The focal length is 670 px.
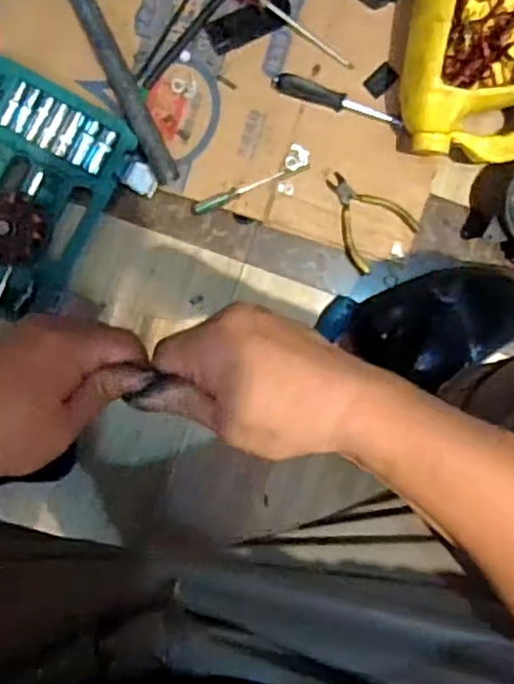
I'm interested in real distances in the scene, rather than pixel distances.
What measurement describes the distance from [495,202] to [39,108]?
0.517m

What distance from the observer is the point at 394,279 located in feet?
2.588

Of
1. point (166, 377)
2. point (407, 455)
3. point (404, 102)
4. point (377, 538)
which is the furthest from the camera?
point (404, 102)

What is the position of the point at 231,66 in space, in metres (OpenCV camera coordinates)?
(-0.029, -0.317, 0.767)

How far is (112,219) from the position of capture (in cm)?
76.4

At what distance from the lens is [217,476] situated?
78.9 centimetres

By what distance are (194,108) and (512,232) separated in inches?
15.17

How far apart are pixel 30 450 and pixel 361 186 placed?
1.783 ft

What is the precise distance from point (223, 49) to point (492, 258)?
1.321 feet

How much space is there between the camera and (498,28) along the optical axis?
0.752 meters

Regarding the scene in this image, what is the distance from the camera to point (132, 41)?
77.0 centimetres

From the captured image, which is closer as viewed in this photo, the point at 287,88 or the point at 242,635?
the point at 242,635

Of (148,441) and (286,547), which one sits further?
(148,441)

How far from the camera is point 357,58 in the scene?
2.526ft

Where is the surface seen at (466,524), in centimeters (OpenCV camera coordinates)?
(9.7, 8.5, 31.4)

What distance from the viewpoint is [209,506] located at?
78.6 centimetres

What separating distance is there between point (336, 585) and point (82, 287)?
48.3 centimetres

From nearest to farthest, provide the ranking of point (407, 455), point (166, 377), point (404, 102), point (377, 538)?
1. point (407, 455)
2. point (166, 377)
3. point (377, 538)
4. point (404, 102)

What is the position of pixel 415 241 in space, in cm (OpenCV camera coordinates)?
(18.6, -11.9, 78.4)

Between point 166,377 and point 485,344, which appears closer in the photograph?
point 166,377

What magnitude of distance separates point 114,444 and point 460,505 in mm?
521

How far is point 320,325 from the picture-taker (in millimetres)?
780

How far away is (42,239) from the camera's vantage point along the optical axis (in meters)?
0.745
